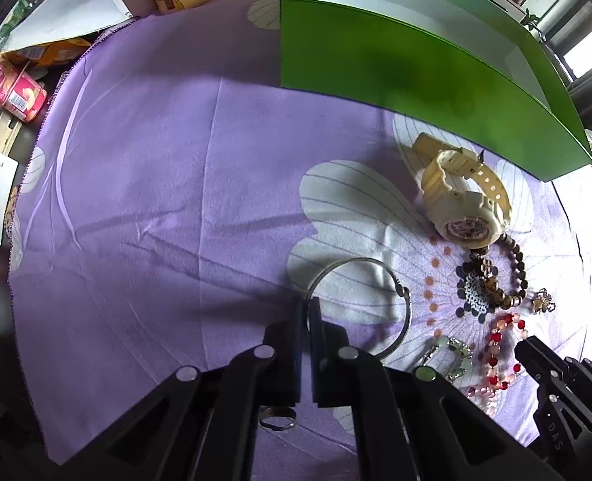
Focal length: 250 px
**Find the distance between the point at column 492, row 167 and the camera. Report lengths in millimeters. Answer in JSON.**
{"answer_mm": 150}

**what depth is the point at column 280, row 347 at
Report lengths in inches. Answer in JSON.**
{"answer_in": 3.1}

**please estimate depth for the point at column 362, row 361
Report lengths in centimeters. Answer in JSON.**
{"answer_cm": 6.7}

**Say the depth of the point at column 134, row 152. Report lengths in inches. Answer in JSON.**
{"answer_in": 5.3}

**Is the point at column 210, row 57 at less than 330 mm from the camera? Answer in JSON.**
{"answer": true}

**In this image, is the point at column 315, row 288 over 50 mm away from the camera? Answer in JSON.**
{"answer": true}

